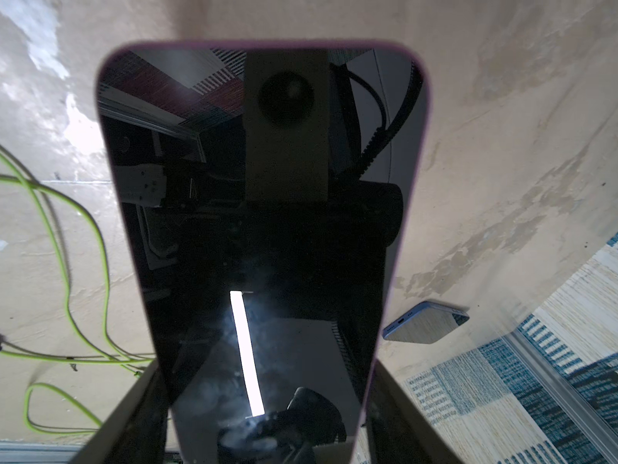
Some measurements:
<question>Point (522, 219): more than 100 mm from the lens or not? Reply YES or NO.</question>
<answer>YES</answer>
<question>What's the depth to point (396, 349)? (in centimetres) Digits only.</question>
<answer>42.1</answer>
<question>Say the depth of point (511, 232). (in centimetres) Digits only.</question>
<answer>27.0</answer>
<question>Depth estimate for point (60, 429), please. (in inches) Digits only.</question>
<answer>8.2</answer>
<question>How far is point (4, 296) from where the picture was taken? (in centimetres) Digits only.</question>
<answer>10.7</answer>
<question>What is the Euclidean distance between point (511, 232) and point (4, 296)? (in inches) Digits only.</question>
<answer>14.7</answer>
